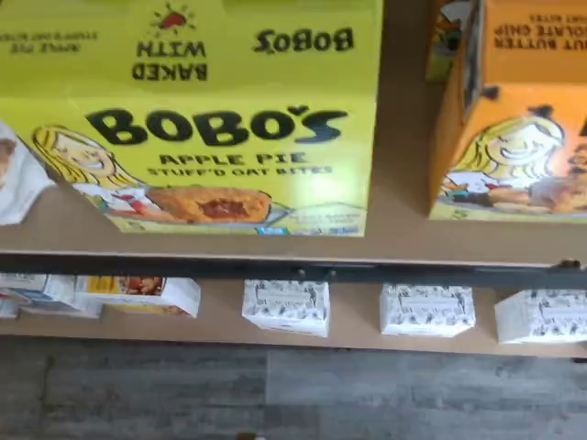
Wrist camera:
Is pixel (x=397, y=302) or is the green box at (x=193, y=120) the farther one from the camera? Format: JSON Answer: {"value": "pixel (x=397, y=302)"}
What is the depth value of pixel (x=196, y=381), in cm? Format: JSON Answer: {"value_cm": 104.1}
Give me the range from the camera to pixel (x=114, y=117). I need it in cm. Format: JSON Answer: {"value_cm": 22.0}
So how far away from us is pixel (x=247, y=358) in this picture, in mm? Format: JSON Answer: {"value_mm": 1045}
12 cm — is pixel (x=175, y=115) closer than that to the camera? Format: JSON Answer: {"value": false}
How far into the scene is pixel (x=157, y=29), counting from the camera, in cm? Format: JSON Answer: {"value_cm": 21.4}
